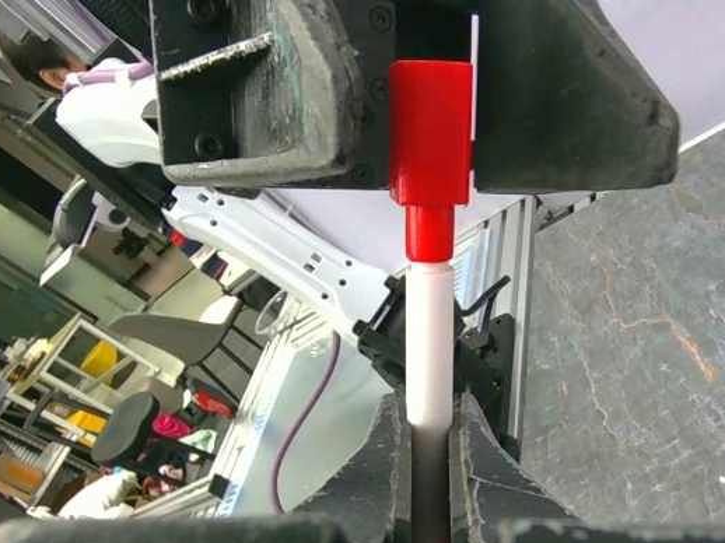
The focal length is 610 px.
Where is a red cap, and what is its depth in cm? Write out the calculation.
Pixel: (430, 83)
Edges: (431, 62), (431, 262)
Apparent size = 262 - 62 = 200 px
Physical size ~ 3.3 cm
Depth = focal length * physical size / apparent size = 610 * 3.3 / 200 = 10.1 cm
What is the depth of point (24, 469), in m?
3.183
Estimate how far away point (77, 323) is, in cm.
442.7
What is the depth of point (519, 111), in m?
0.148
